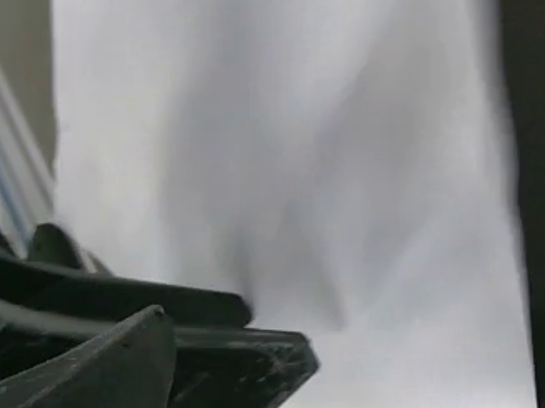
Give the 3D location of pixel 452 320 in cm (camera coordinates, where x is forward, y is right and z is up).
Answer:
(16.9, 4.8, -3.1)

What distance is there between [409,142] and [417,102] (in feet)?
0.036

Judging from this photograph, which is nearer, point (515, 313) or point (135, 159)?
point (515, 313)

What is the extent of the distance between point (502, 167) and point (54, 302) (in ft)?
0.468

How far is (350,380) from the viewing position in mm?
206

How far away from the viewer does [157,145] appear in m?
0.274

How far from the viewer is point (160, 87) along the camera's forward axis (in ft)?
0.868

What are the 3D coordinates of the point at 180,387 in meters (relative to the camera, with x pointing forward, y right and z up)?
(0.173, -0.023, -0.048)

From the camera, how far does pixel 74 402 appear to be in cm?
9.9

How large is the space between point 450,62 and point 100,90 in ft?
0.624

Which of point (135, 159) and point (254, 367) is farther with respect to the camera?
point (135, 159)

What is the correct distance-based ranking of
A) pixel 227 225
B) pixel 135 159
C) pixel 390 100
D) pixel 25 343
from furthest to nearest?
pixel 135 159, pixel 227 225, pixel 390 100, pixel 25 343

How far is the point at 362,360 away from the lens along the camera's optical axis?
200 mm

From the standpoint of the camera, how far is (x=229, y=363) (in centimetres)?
17.9

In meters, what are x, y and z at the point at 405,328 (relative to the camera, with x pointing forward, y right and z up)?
(0.183, 0.038, -0.036)

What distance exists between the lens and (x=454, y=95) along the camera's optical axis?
15.7 cm

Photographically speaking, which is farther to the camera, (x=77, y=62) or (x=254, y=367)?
(x=77, y=62)

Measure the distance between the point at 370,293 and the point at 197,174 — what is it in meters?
0.093

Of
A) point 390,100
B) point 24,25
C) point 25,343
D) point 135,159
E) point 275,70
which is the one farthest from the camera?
point 24,25

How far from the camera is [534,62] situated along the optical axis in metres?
0.138

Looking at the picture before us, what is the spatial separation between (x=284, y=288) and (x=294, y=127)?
0.056 metres

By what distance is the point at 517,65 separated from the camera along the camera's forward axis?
0.466 feet

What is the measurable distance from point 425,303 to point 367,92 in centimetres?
6.0
